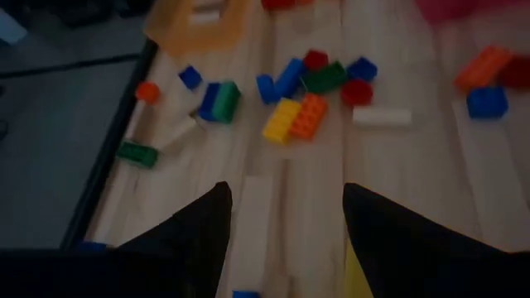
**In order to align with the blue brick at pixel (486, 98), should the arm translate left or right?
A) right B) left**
A

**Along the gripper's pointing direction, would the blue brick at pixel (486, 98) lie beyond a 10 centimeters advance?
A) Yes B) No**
A

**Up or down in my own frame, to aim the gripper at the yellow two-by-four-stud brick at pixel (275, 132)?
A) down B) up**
A

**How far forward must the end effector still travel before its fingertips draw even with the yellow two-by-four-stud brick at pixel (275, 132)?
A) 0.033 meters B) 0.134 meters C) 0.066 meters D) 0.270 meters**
D

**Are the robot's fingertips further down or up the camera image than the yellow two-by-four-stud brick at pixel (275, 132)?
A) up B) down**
B

